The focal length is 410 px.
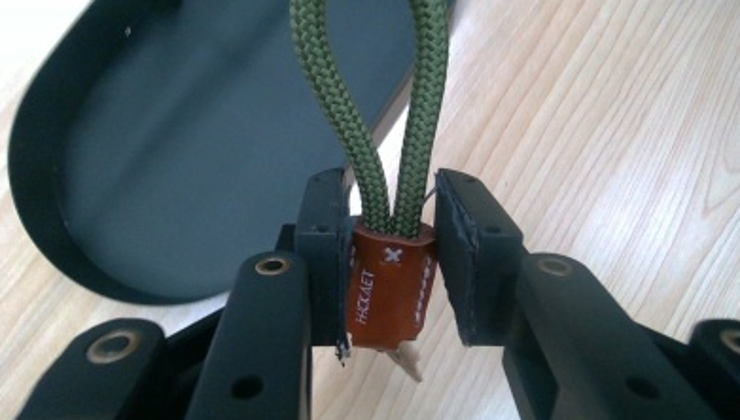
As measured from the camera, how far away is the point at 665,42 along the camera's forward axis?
247 millimetres

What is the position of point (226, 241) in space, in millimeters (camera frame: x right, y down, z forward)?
(-79, 17, 225)

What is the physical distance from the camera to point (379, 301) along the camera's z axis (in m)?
0.094

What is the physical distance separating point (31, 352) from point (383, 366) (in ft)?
0.616

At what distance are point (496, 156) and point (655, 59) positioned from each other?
0.377ft

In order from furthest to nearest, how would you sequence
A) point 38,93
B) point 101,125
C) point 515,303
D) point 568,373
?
point 101,125
point 38,93
point 515,303
point 568,373

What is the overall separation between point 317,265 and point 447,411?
0.176 meters

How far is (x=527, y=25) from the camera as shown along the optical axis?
0.805ft

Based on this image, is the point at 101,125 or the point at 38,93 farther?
the point at 101,125

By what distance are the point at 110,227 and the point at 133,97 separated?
0.247ft

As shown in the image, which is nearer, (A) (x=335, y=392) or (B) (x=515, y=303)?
(B) (x=515, y=303)

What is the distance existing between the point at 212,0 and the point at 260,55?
45 mm

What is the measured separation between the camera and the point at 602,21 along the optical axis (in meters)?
0.247

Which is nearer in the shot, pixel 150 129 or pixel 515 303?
pixel 515 303

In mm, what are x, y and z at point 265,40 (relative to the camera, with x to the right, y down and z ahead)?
(-61, -99, 239)

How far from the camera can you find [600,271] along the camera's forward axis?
0.230 m

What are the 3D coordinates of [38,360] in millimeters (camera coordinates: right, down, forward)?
(-176, 80, 215)

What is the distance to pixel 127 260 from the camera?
0.222 m

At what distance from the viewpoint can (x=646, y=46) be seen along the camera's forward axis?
246mm

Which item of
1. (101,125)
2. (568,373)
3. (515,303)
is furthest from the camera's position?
(101,125)

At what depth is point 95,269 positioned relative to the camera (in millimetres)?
218

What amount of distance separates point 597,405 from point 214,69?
0.244 meters

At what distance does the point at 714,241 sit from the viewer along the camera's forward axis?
234mm
